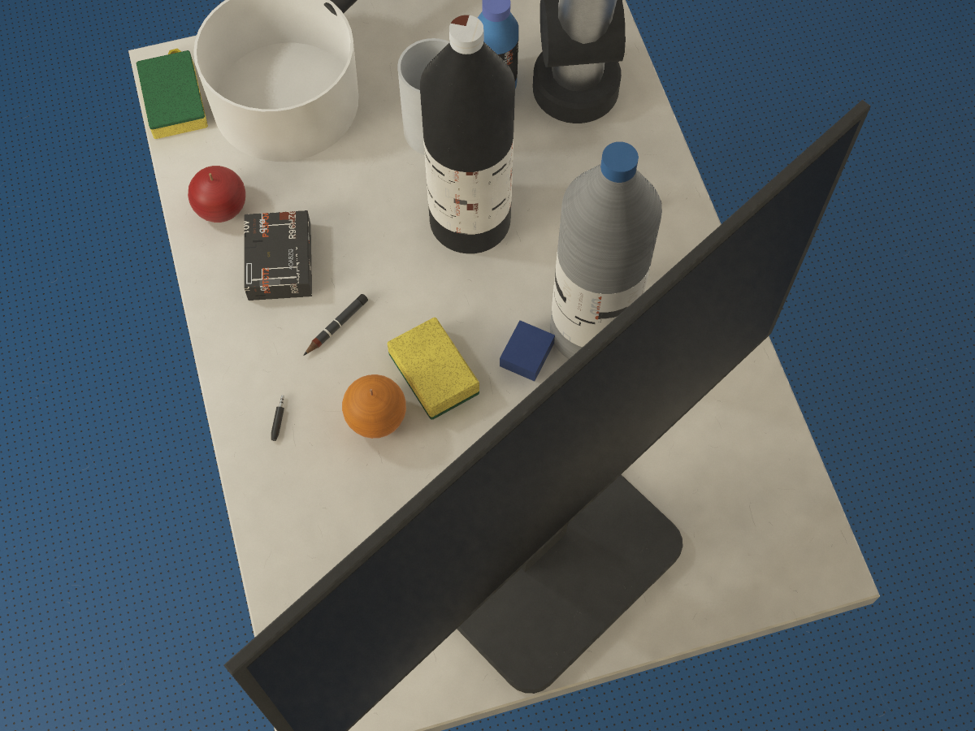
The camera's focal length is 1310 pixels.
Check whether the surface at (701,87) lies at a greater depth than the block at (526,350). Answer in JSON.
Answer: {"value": true}
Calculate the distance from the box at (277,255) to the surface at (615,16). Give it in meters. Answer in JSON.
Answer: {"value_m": 0.43}
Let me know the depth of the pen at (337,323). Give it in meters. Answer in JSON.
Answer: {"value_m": 1.35}
